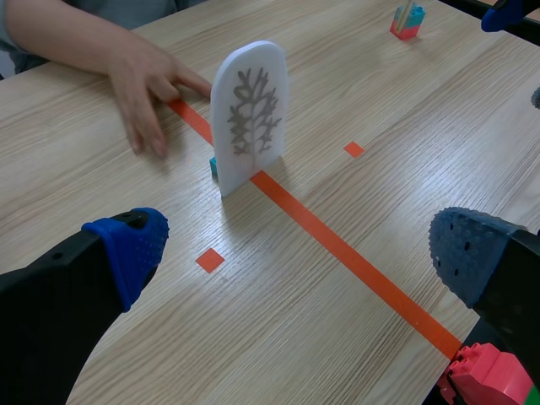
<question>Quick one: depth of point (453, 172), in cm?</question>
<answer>39.1</answer>
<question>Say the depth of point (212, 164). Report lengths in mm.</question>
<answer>361</answer>
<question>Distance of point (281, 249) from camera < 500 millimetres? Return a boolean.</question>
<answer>true</answer>
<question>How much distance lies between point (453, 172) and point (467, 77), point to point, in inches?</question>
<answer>8.0</answer>
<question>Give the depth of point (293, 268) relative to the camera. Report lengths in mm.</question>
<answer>315</answer>
